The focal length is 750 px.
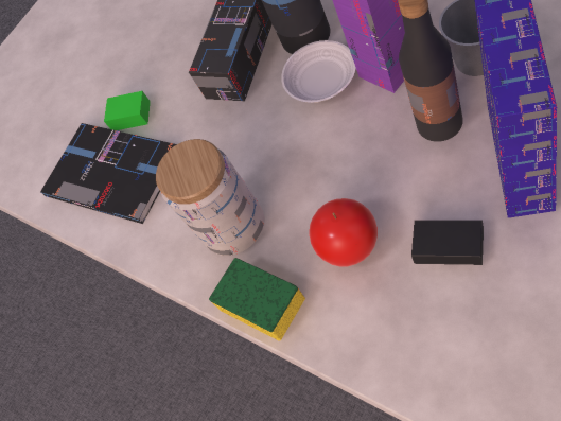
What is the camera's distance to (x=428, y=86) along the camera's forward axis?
851 millimetres

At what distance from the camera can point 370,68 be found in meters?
0.990

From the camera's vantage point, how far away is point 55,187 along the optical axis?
109.4 cm

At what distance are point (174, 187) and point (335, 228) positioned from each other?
0.189m

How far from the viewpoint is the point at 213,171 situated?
844 mm

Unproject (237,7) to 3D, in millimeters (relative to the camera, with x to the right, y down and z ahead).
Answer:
(-63, -294, 1083)

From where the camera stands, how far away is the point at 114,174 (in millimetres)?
1071

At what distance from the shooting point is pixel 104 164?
108.5cm

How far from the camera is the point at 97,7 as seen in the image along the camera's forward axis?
1.281 meters

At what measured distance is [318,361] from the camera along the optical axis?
2.815 ft

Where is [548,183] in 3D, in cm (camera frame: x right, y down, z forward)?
(29.2, -2.9, 80.1)

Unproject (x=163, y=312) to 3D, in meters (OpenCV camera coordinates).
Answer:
(-0.316, 0.276, 2.043)

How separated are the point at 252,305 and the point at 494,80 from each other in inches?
14.72

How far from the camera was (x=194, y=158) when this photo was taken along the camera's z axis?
0.861m
